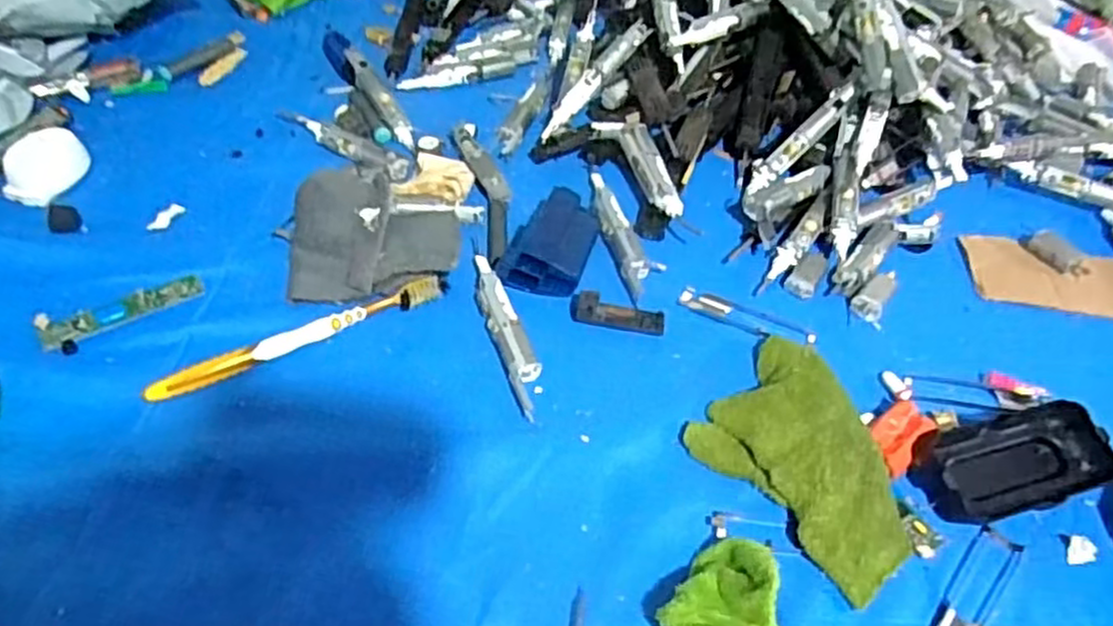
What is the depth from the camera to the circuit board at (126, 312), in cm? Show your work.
Edge pixels: (36, 335), (203, 292)
Actual size across the view ≈ 10.9 cm
Apparent size = √((203 - 36)² + (335 - 292)²) = 172 px
Focal length ≈ 750 px
Distance from the camera = focal length × actual size / apparent size = 750 × 10.9 / 172 = 47.5 cm
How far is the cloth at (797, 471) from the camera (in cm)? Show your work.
Edge pixels: (711, 400), (895, 572)
Actual size across the view ≈ 14.1 cm
Apparent size = √((895 - 711)² + (572 - 400)²) = 252 px
Distance from the camera = focal length × actual size / apparent size = 750 × 14.1 / 252 = 42.0 cm
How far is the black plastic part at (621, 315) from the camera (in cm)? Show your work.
Edge pixels: (570, 303), (664, 322)
Actual size across the view ≈ 6.3 cm
Apparent size = √((664 - 570)² + (322 - 303)²) = 96 px
Distance from the camera = focal length × actual size / apparent size = 750 × 6.3 / 96 = 49.2 cm
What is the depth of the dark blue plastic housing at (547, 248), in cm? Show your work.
Edge pixels: (579, 195), (521, 290)
Actual size across the view ≈ 7.7 cm
Apparent size = √((579 - 521)² + (290 - 195)²) = 111 px
Distance from the camera = focal length × actual size / apparent size = 750 × 7.7 / 111 = 52.0 cm
